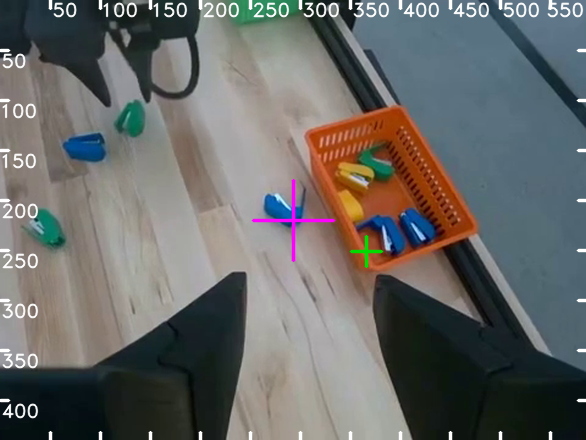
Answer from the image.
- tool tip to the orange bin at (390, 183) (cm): 34.7
